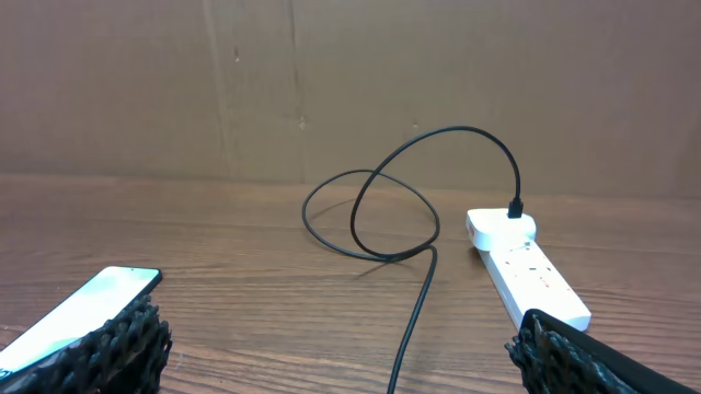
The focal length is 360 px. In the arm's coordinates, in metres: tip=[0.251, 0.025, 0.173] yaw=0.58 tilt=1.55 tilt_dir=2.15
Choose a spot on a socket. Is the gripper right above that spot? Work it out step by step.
Socket: pixel (526, 268)
Where the gripper would land: below the picture
Gap right in the picture ≈ 0.185 m
Gap up in the picture ≈ 0.231 m
Picture right, in the arm's axes = (cos(yaw), sin(yaw)) = (cos(0.58), sin(0.58)) = (0.836, 0.548)
Picture up, in the arm's axes = (-sin(yaw), cos(yaw)) = (-0.548, 0.836)
Move = gap right × picture right + gap up × picture up = 0.185 × (0.836, 0.548) + 0.231 × (-0.548, 0.836) = (0.028, 0.294) m
Target = tip + move = (0.251, 0.025) + (0.028, 0.294) = (0.279, 0.319) m
Distance to move = √(0.028² + 0.294²) = 0.295 m
Lined up (within 0.02 m)? 0.295 ≥ 0.02, so no
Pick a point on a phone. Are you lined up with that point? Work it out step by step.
Phone: pixel (82, 306)
Where the gripper would land: below the picture
Gap right in the picture ≈ -0.274 m
Gap up in the picture ≈ 0.201 m
Picture right, in the arm's axes = (cos(yaw), sin(yaw)) = (cos(0.58), sin(0.58)) = (0.836, 0.548)
Picture up, in the arm's axes = (-sin(yaw), cos(yaw)) = (-0.548, 0.836)
Move = gap right × picture right + gap up × picture up = -0.274 × (0.836, 0.548) + 0.201 × (-0.548, 0.836) = (-0.339, 0.018) m
Target = tip + move = (0.251, 0.025) + (-0.339, 0.018) = (-0.088, 0.043) m
Distance to move = √((-0.339)² + 0.018²) = 0.339 m
Lined up (within 0.02 m)? 0.339 ≥ 0.02, so no
